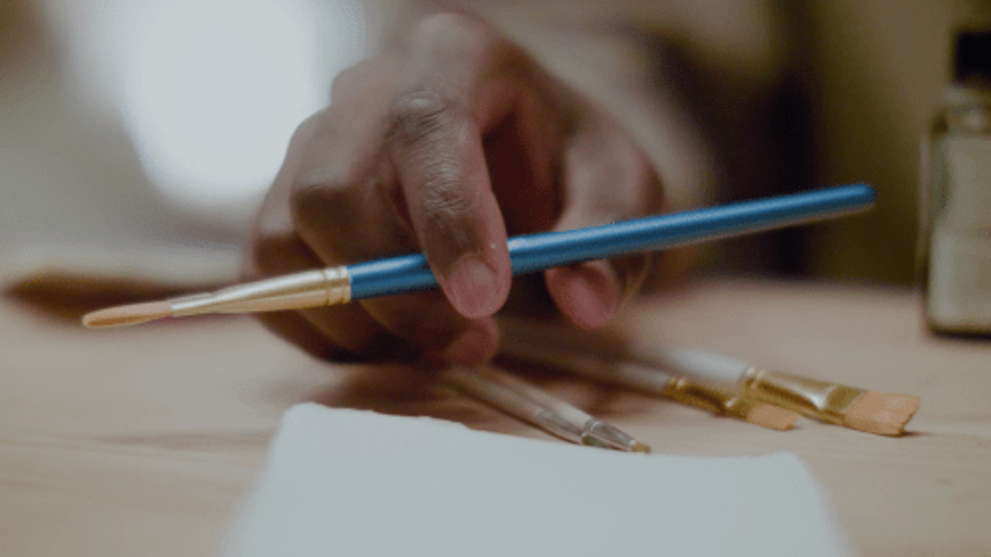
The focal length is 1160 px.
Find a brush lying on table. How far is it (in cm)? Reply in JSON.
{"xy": [734, 379], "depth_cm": 28.9}
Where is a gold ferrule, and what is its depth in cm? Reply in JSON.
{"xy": [272, 294], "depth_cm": 26.1}
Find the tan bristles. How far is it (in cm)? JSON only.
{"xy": [127, 314], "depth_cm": 24.6}
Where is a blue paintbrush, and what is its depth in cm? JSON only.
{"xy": [518, 250], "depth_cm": 28.4}
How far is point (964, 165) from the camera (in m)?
0.344
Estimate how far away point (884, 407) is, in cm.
26.8
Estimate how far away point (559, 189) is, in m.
0.352
